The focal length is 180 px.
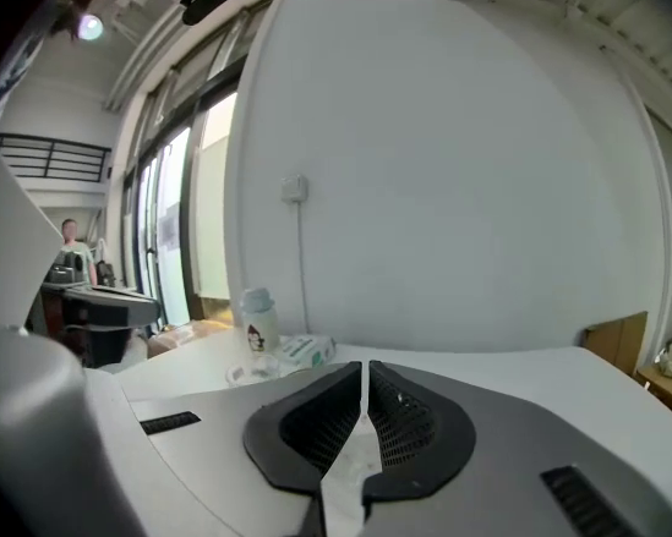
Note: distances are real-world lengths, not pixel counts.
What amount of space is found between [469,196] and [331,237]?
17.50 inches

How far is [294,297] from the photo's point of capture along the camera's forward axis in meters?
0.676

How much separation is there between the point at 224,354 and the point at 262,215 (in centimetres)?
50.3

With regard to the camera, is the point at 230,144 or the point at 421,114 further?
the point at 230,144

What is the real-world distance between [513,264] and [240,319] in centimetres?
102.9

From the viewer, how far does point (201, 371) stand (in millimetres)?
395

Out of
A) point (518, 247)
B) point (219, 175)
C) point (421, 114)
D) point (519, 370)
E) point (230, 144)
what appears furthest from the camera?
point (219, 175)

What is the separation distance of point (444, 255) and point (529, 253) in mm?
273

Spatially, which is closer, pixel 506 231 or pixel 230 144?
pixel 506 231

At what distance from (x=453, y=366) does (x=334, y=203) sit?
56.4cm

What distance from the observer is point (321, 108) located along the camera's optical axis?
57.3 centimetres

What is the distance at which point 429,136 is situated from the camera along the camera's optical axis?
45.3cm

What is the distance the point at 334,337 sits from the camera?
62.7 centimetres

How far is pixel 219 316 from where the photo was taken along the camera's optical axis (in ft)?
4.694

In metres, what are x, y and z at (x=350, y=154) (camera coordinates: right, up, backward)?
(0.040, 0.374, -0.552)

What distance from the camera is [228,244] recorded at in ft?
2.468

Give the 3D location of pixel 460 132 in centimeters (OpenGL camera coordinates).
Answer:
(36.8, 42.6, -41.4)

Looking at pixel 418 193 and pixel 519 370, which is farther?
pixel 418 193

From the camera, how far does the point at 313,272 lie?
638mm

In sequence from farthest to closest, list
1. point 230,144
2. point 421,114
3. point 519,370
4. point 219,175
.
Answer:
point 219,175 > point 230,144 > point 421,114 > point 519,370

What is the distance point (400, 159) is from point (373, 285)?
15.77 inches

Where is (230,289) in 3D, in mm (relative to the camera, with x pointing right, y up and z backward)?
(-463, -88, -766)

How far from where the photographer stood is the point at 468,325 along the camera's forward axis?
0.454 meters
